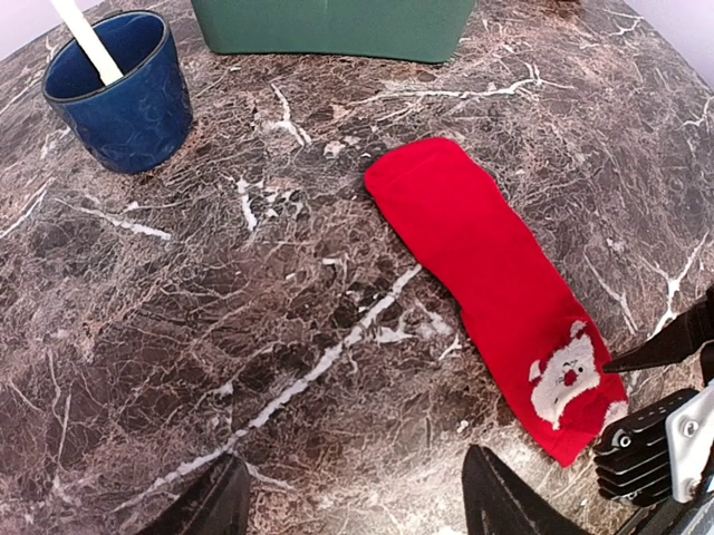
Query: Which direction and how far sideways to align the fingertips with the green compartment tray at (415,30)? (Unit: cm) Round it.
Result: Approximately 5 centimetres to the right.
Query: Determine, in the wrist camera frame, whether the TCP must shift up or down to point straight at the green compartment tray.
Result: Up, as the camera sees it.
Query: In the image from the wrist camera, what shift lines the gripper up on the dark blue cup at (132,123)? (Unit: cm) Round it.
Result: Translate 13 centimetres to the left and 9 centimetres up.
Query: State the distance between the gripper fingertips and the red sock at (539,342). (Unit: cm) Round it.
Result: The red sock is 16 centimetres away.
Query: Tell me the along-axis distance from the gripper's tips to the green compartment tray. (Unit: cm) Round it.
Result: Looks like 24 centimetres.
